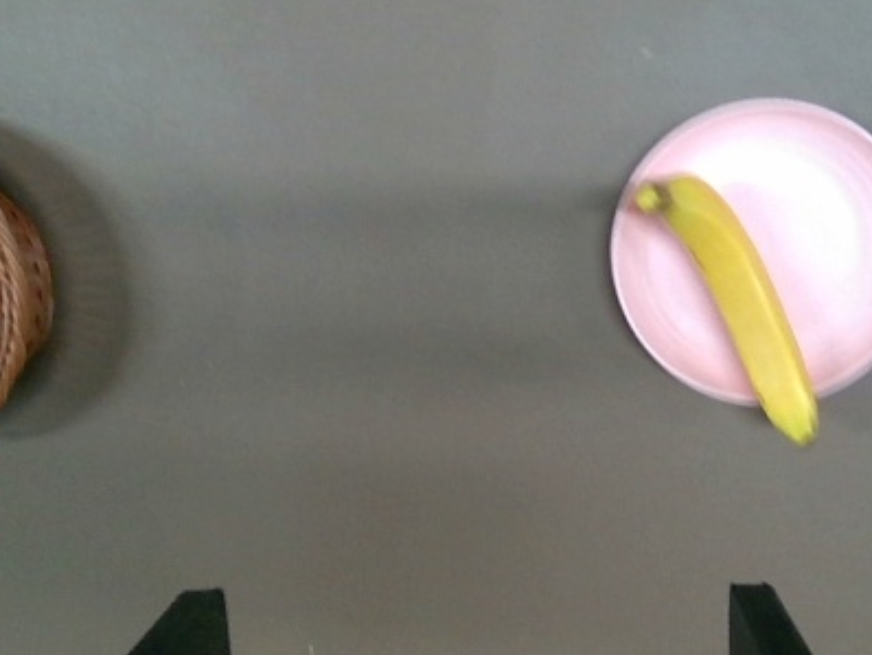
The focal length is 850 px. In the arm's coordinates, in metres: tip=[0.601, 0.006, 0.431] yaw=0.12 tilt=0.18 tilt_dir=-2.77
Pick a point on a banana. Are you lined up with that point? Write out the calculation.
Banana: at (689, 204)
Going straight down, the gripper lands at: (620, 280)
Offset right in the picture ≈ 0.045 m
Offset up in the picture ≈ 0.052 m
Picture right, in the arm's axes = (cos(yaw), sin(yaw)) = (cos(0.12), sin(0.12)) = (0.993, 0.120)
Picture up, in the arm's axes = (-sin(yaw), cos(yaw)) = (-0.120, 0.993)
Move = offset right × picture right + offset up × picture up = 0.045 × (0.993, 0.120) + 0.052 × (-0.120, 0.993) = (0.038, 0.057) m
Target = tip + move = (0.601, 0.006) + (0.038, 0.057) = (0.639, 0.063) m
Length of the move = √(0.038² + 0.057²) = 0.069 m
Lined up (within 0.02 m)? 0.069 ≥ 0.02, so no
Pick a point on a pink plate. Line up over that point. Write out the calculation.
Pink plate: at (824, 200)
Going straight down, the gripper lands at: (620, 280)
Offset right in the picture ≈ 0.132 m
Offset up in the picture ≈ 0.053 m
Picture right, in the arm's axes = (cos(yaw), sin(yaw)) = (cos(0.12), sin(0.12)) = (0.993, 0.120)
Picture up, in the arm's axes = (-sin(yaw), cos(yaw)) = (-0.120, 0.993)
Move = offset right × picture right + offset up × picture up = 0.132 × (0.993, 0.120) + 0.053 × (-0.120, 0.993) = (0.125, 0.068) m
Target = tip + move = (0.601, 0.006) + (0.125, 0.068) = (0.726, 0.074) m
Length of the move = √(0.125² + 0.068²) = 0.142 m
Lined up to begin with (within 0.02 m)? 0.142 ≥ 0.02, so no
